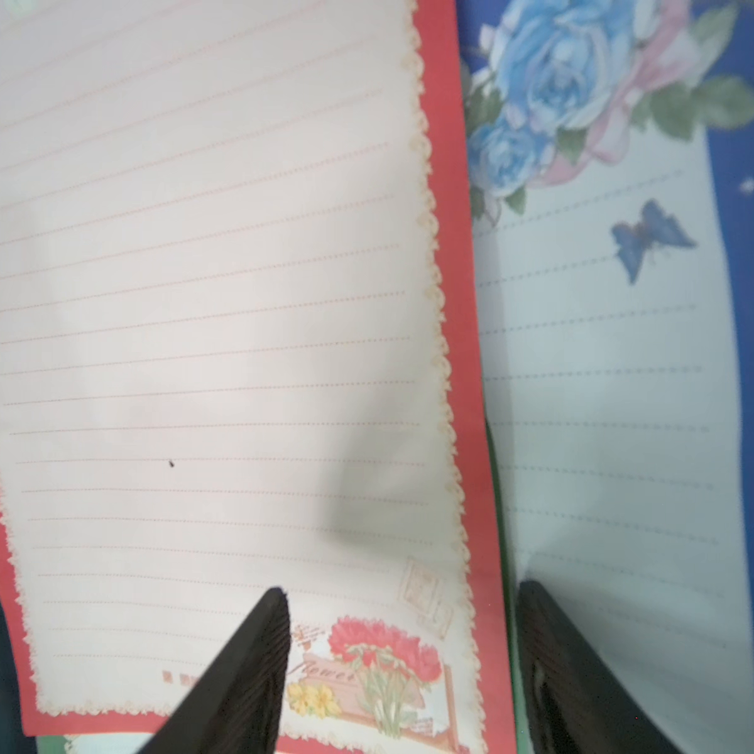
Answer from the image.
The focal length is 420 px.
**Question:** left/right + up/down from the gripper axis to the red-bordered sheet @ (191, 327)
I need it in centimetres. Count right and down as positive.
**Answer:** (-5.4, -4.8)

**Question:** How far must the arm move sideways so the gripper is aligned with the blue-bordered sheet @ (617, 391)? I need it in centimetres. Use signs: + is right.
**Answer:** 3.8

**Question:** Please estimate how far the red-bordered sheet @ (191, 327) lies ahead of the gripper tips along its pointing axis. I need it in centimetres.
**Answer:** 3.9

